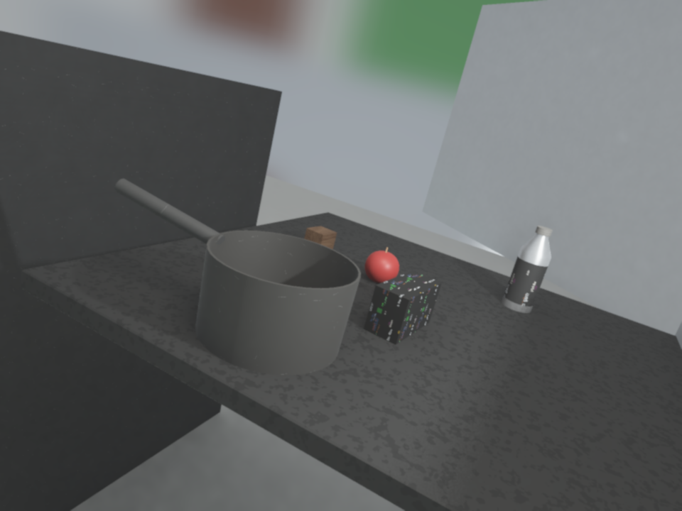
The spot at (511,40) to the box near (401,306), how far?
5502 millimetres

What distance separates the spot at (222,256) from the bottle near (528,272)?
620 millimetres

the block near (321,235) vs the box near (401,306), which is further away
The block

